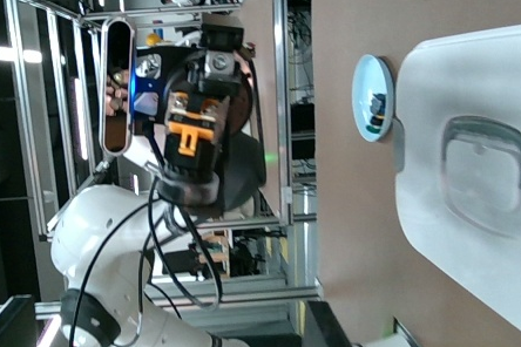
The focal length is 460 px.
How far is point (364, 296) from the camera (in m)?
1.113
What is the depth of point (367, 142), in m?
1.038
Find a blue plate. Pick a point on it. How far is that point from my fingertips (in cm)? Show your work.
Where the fingertips would meet: at (173, 310), depth ≈ 16.4 cm
Blue plate: at (371, 81), depth ≈ 95.2 cm
Ahead = object depth − fingertip depth = 95.2 − 16.4 = 78.8 cm
Right of the fingertips ≈ 36.3 cm
Down from the fingertips ≈ -19.3 cm
Distance = √(ahead² + right² + down²) = √(78.8² + 36.3² + (-19.3)²) = 88.9 cm
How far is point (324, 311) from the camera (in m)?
0.134
